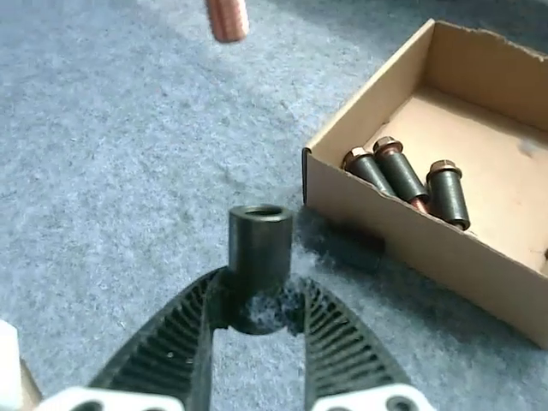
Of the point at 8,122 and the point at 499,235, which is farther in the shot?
the point at 8,122

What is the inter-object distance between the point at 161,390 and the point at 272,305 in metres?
0.039

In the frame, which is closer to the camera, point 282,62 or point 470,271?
point 470,271

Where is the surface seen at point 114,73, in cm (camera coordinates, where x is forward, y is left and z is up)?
(33.8, 14.7, 11.6)

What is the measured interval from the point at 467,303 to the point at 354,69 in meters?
0.209

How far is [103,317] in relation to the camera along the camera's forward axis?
0.681 feet

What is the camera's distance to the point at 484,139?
0.266 m

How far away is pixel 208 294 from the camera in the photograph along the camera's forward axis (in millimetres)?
108

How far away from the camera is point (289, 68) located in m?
0.329

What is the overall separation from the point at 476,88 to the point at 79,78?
322 millimetres

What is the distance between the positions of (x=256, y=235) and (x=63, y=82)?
0.314 m

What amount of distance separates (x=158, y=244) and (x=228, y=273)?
0.131 metres

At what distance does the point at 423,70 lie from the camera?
0.293m

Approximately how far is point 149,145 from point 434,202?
19.9 centimetres

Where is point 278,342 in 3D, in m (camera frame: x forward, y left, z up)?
(0.195, 0.002, -0.069)

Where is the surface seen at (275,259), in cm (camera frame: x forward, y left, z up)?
(10.7, 0.2, -1.5)

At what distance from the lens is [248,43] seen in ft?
1.166

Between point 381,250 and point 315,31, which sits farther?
point 315,31

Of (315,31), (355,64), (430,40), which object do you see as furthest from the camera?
(315,31)

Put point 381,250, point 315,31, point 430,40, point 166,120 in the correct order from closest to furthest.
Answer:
point 381,250
point 430,40
point 166,120
point 315,31

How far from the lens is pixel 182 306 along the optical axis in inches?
4.07

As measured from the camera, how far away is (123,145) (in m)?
0.284

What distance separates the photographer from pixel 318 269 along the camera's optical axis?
218 millimetres
